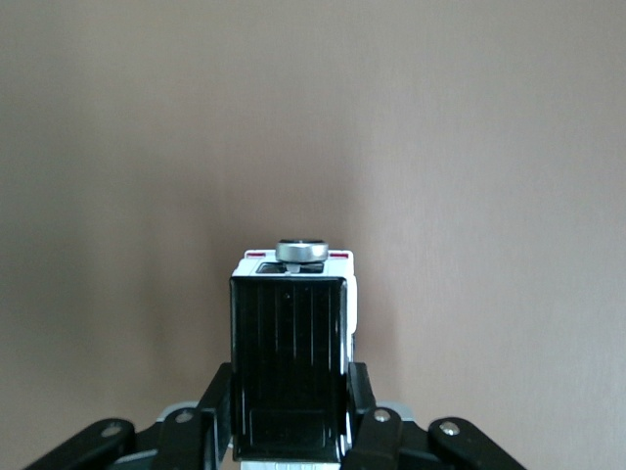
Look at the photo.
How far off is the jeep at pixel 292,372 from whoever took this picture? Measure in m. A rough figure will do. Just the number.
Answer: 0.13
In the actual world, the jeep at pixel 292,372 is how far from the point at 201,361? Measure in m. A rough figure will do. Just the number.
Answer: 0.08
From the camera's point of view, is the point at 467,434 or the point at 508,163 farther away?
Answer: point at 508,163
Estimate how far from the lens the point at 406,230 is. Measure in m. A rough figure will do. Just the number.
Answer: 0.18
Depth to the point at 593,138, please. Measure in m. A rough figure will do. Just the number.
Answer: 0.17
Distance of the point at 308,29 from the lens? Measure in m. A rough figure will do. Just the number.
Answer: 0.17
